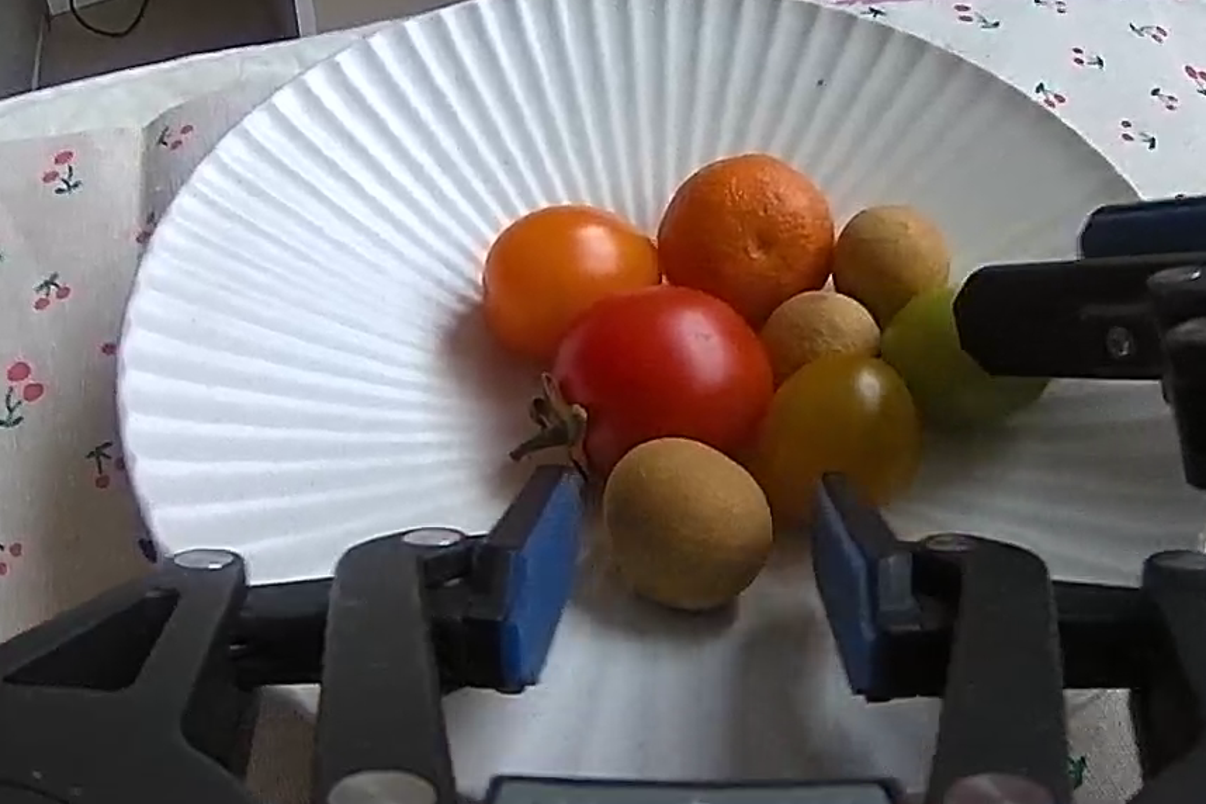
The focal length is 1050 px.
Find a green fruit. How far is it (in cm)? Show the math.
Pixel: (955, 394)
Edges: (897, 316), (1003, 417)
Apparent size = sqrt((1003 - 897)**2 + (417 - 316)**2) = 146 px
True size ~ 2.7 cm
Distance = focal length * true size / apparent size = 1050 * 2.7 / 146 = 19.4 cm
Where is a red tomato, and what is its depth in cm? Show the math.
Pixel: (658, 361)
Edges: (560, 392), (766, 357)
Apparent size = sqrt((766 - 560)**2 + (392 - 357)**2) = 209 px
True size ~ 3.7 cm
Distance = focal length * true size / apparent size = 1050 * 3.7 / 209 = 18.6 cm
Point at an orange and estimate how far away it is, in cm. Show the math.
Pixel: (744, 235)
Edges: (676, 193), (827, 275)
Apparent size = sqrt((827 - 676)**2 + (275 - 193)**2) = 172 px
True size ~ 3.5 cm
Distance = focal length * true size / apparent size = 1050 * 3.5 / 172 = 21.4 cm
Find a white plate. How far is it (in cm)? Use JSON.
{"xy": [315, 394], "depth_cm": 18.4}
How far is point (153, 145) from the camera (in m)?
0.269
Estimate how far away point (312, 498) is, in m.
0.164
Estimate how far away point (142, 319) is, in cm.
17.1
